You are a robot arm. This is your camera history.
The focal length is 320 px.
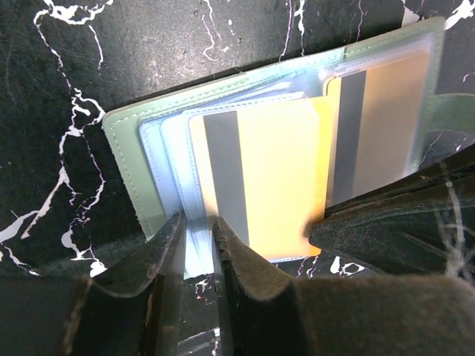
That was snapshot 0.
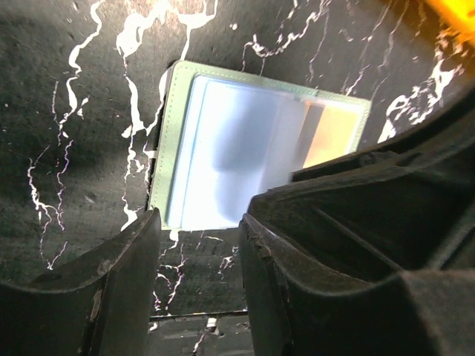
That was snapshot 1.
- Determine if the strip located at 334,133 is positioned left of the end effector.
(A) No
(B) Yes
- (A) No
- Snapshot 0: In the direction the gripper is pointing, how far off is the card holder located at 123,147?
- 0.3 inches.
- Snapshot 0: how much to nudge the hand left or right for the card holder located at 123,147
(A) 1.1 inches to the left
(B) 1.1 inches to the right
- (A) 1.1 inches to the left
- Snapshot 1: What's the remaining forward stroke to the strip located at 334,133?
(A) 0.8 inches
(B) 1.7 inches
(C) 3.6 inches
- (C) 3.6 inches
